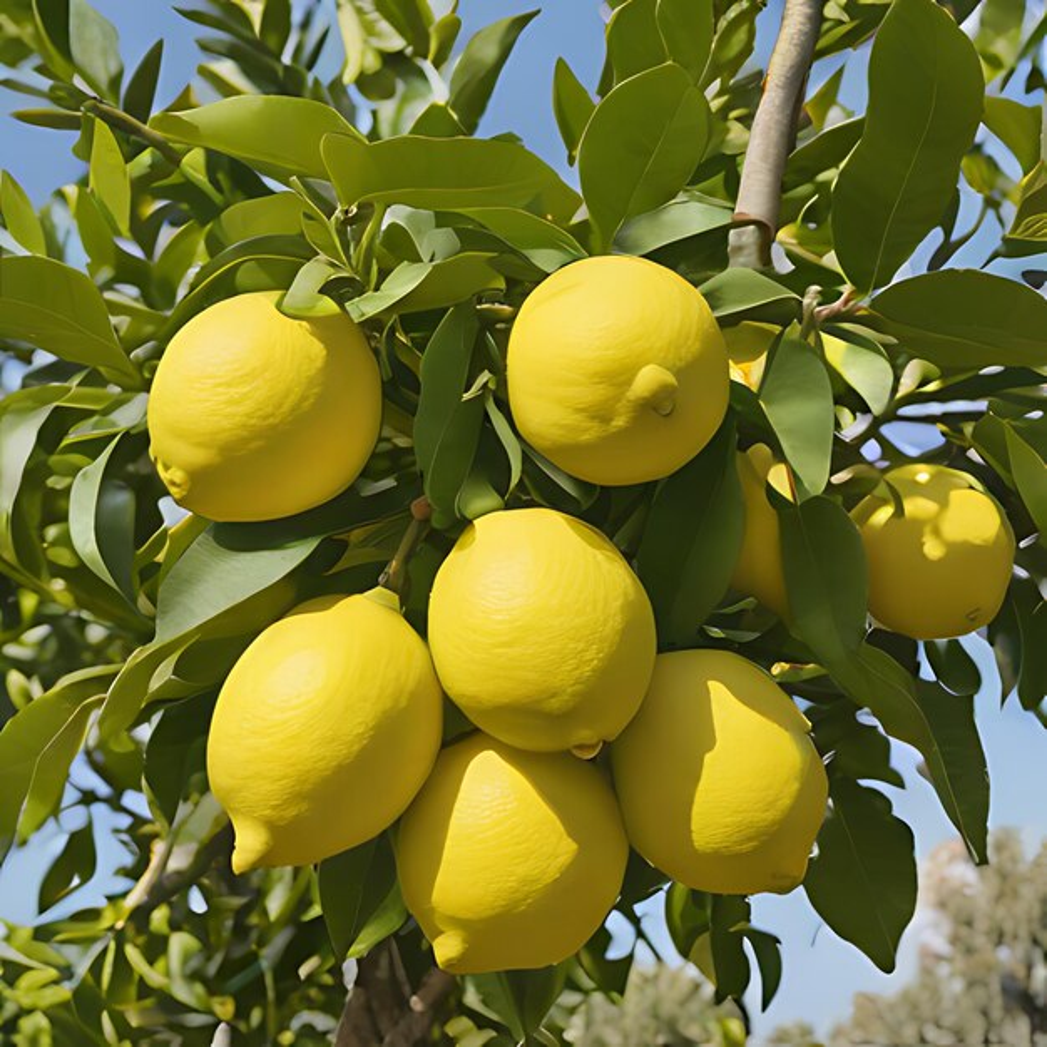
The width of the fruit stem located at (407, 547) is 0.2 inches.
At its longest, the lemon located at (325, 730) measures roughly 3.6 inches.
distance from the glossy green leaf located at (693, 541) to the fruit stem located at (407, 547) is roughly 3.6 inches
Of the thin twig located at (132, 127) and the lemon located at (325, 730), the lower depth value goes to the lemon.
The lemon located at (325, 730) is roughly 2.5 inches across.
